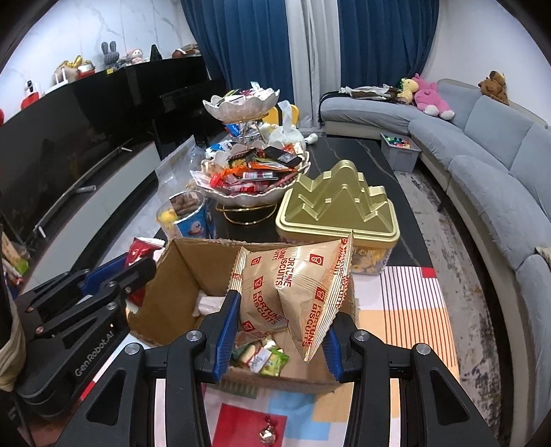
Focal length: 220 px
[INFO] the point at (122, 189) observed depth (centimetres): 115.7
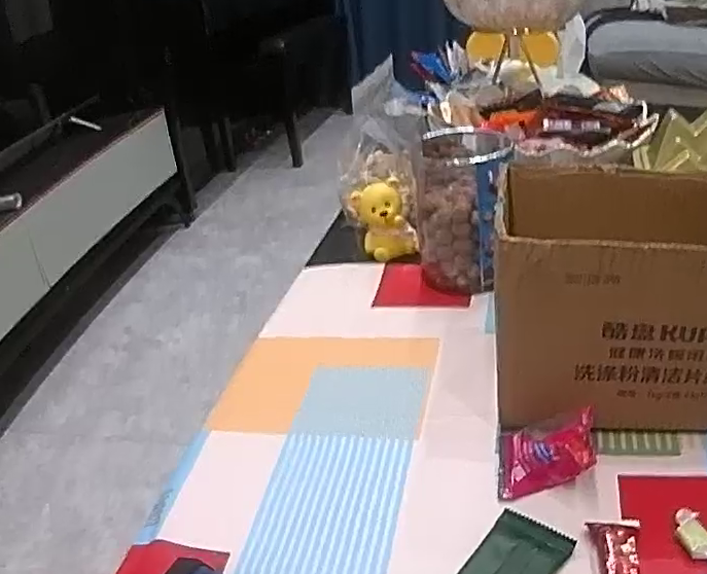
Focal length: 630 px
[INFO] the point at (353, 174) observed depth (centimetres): 73.3
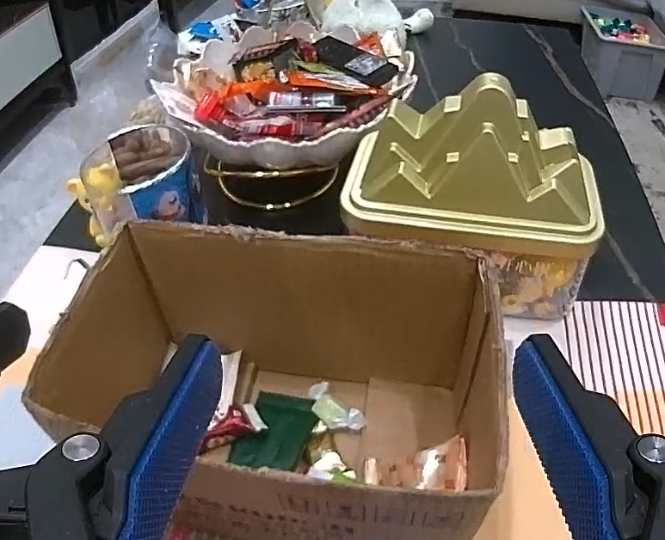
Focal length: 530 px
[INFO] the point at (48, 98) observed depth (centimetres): 164.9
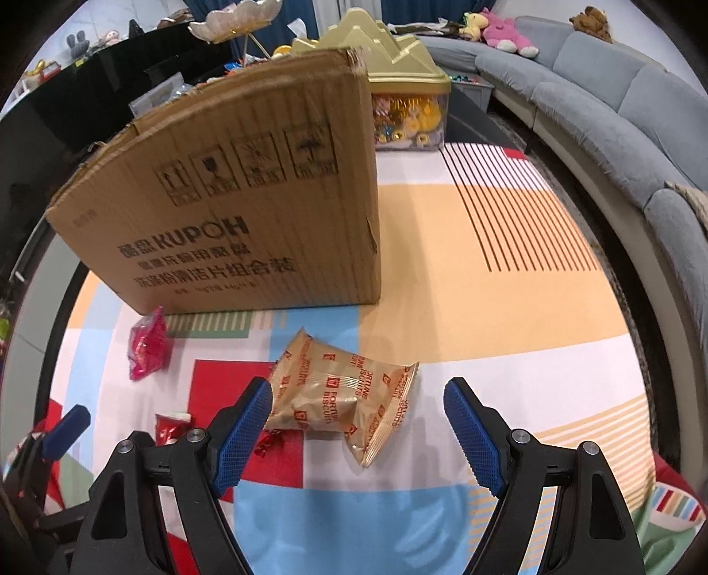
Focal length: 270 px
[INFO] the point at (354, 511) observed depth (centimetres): 12.8
